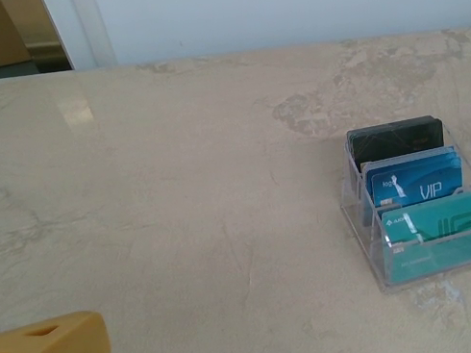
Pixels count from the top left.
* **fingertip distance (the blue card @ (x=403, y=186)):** 0.242 m.
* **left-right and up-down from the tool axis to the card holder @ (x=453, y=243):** 0.135 m to the right, 0.104 m down.
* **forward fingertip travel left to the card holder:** 0.186 m.
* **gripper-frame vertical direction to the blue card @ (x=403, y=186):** Down.
